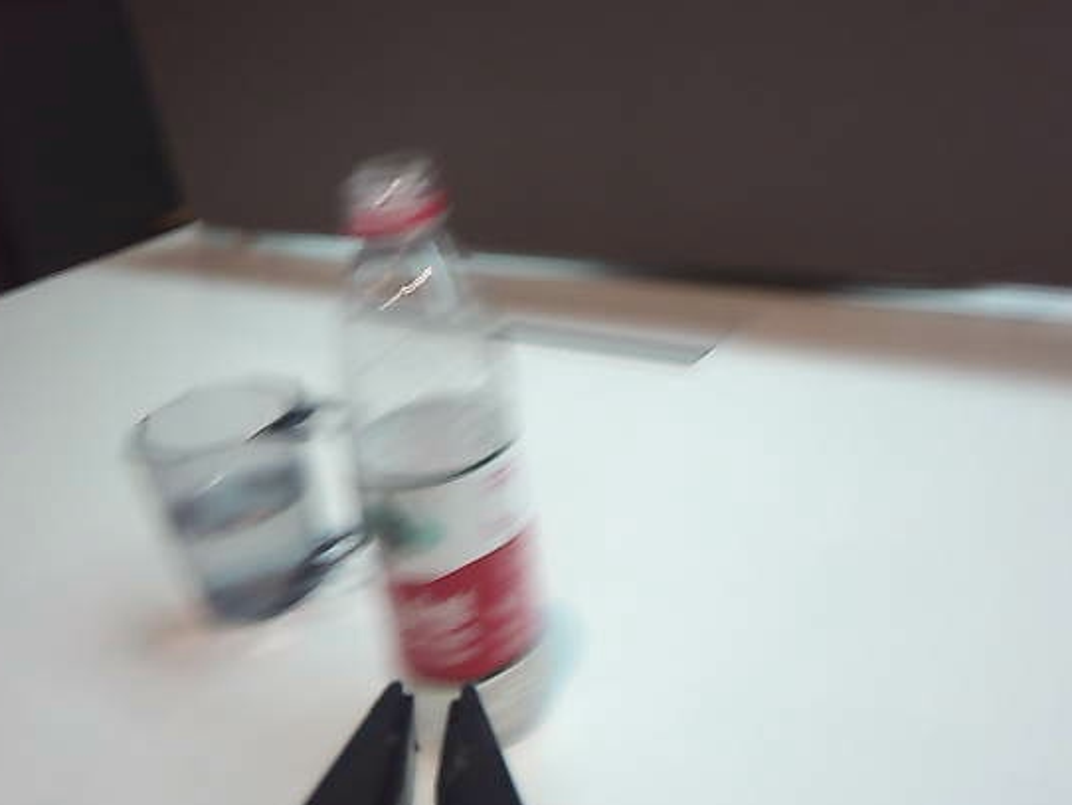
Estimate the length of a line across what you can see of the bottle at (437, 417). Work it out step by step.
True size ~ 5.6 cm
Opposite edges: (354, 431), (511, 405)
Size in the image = sqrt((511 - 354)**2 + (431 - 405)**2) = 159 px
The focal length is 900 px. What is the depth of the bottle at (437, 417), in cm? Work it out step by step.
Distance = focal length * true size / size in the image = 900 * 5.6 / 159 = 31.7 cm
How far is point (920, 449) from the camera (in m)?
0.514
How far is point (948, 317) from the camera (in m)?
0.667
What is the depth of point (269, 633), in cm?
45.1
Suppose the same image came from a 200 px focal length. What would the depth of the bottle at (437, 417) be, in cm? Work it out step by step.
Distance = focal length * true size / size in the image = 200 * 5.6 / 159 = 7.0 cm
